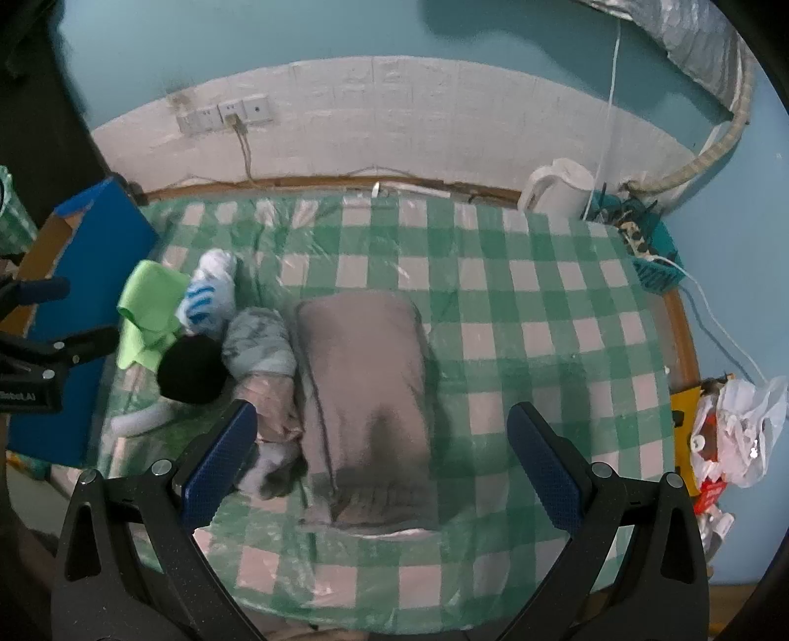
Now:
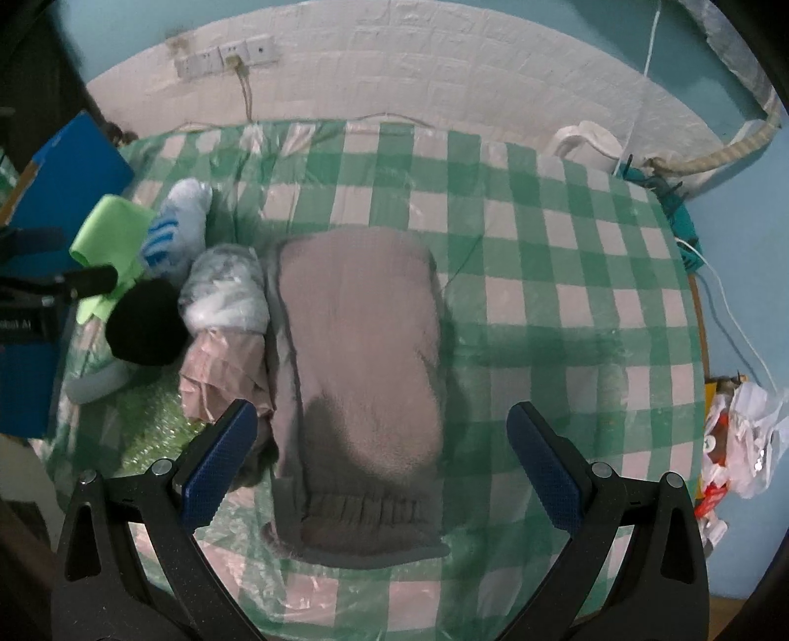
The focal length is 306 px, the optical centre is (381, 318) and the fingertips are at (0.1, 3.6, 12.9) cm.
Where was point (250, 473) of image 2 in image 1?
[281, 483]
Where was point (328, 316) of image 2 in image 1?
[340, 361]
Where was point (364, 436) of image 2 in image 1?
[372, 445]
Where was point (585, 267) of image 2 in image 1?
[547, 304]
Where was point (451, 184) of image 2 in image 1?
[431, 248]
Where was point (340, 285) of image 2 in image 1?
[348, 337]
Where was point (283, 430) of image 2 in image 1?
[312, 447]
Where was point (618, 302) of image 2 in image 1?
[578, 330]
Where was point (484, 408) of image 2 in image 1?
[465, 425]
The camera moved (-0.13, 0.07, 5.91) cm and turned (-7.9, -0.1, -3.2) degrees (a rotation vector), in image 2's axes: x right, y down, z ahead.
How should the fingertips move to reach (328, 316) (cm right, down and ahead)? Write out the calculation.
Same point in image 1: (340, 361)
Lens distortion: small
Corrected for the turn = (340, 361) rotated by (7.9, 0.1, 3.2) degrees = (340, 316)
Parallax in x = 340 − 328 = 12 px
Pixels from centre = 340 − 381 = -41 px
Depth = (focal length × move right − pixels from centre × move ahead) / parallax = (306 × (-0.13) − (-41) × 5.91) / 12 = (-39.78 − (-242.31)) / 12 = 202.53 / 12 = 16.9 cm
Right of the camera = (x − centre x) × depth / focal length = (328 − 381) × 16.9 / 306 = -2.9 cm
Down from the camera = (y − centre y) × depth / focal length = (316 − 318) × 16.9 / 306 = -0.1 cm
From the fingertips = (right, down, depth) − fingertips = (-2.9, -0.1, 16.9) − (0.1, 3.6, 12.9) = (-3.0, -3.7, 4.0) cm
Between the fingers? no
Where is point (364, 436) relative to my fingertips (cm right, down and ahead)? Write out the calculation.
Same point in image 1: (372, 445)
Lens distortion: too large to triangulate
Depth ≈ 12.9 cm
Right of the camera ≈ -0.8 cm
Down from the camera ≈ 5.2 cm
From the fingertips = (right, down, depth) − fingertips = (-0.8, 5.2, 12.9) − (0.1, 3.6, 12.9) = (-0.9, 1.6, 0.0) cm
Between the fingers? maybe
